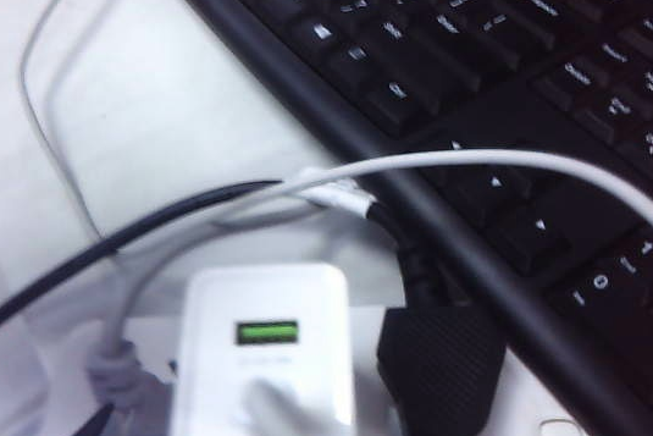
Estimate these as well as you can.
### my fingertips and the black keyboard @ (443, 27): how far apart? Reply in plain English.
Looks like 7.0 inches.

